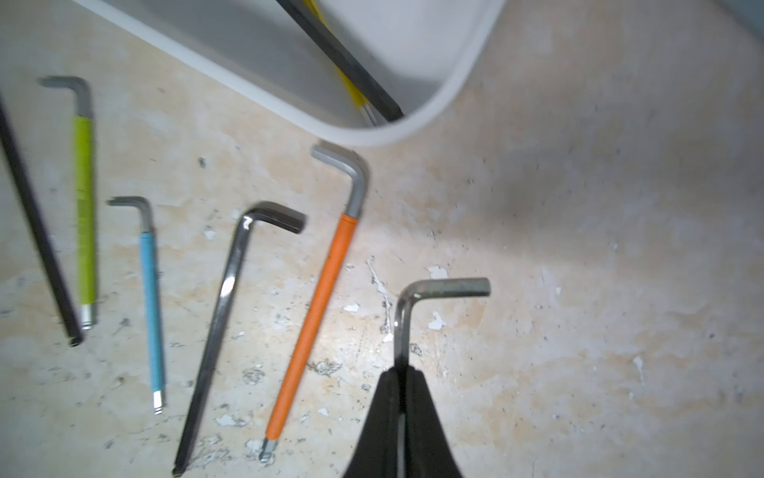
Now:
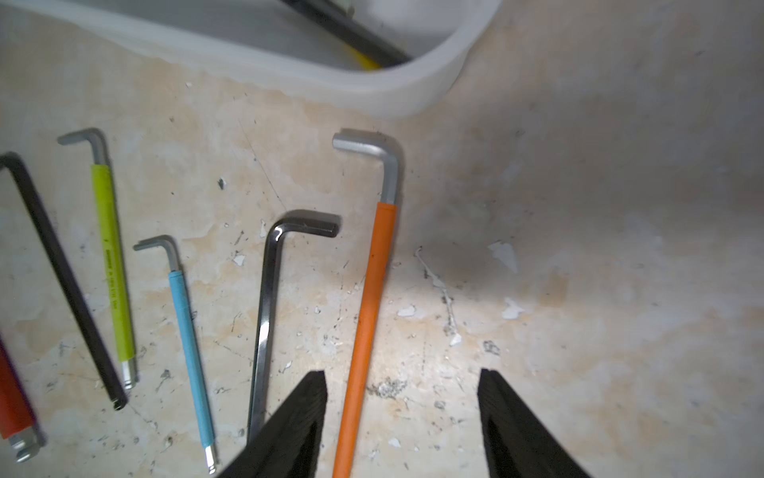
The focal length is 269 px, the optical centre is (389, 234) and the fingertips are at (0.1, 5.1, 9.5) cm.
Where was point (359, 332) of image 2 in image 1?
[308, 317]
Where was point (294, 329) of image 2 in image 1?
[251, 304]
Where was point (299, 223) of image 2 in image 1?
[270, 216]
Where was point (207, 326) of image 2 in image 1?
[170, 286]
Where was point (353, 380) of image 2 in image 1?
[296, 355]
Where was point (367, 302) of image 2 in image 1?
[319, 294]
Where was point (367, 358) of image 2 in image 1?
[311, 340]
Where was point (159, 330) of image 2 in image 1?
[124, 282]
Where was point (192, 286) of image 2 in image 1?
[161, 249]
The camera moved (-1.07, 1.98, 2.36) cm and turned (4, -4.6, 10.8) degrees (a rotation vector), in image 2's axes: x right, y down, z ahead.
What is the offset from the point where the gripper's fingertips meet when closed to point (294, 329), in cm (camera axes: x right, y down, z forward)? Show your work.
In image 1: (251, 304)
Lens distortion: small, but non-square pixels can throw off triangulation
Estimated depth ≈ 16.4 cm
Right of the camera ≈ -5.8 cm
Down from the camera ≈ 5.4 cm
Offset = (right, down, depth) − fingertips = (-5.8, 5.4, 16.4) − (0.1, 5.1, 9.5) = (-5.9, 0.3, 6.9) cm
Between the fingers? no
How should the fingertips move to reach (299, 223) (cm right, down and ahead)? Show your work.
In image 1: (270, 216)
Lens distortion: small
With the camera's turn undone = (270, 216) rotated by (-4, 4.6, -10.8) degrees = (295, 255)
Parallax in y = 255 − 223 = 32 px
Pixels from centre = 255 − 234 = 21 px
Depth = (focal length × move down − pixels from centre × move ahead) ÷ parallax = (269 × 1.98 − 21 × 2.36) ÷ 32 = (532.62 − 49.56) ÷ 32 = 483.06 ÷ 32 = 15.1 cm
Right of the camera = (x − centre x) × depth ÷ focal length = (299 − 389) × 15.1 ÷ 269 = -5.1 cm
Down from the camera = (y − centre y) × depth ÷ focal length = (223 − 234) × 15.1 ÷ 269 = -0.6 cm
Offset = (right, down, depth) − fingertips = (-5.1, -0.6, 15.1) − (0.1, 5.1, 9.5) = (-5.2, -5.7, 5.6) cm
Between the fingers? no
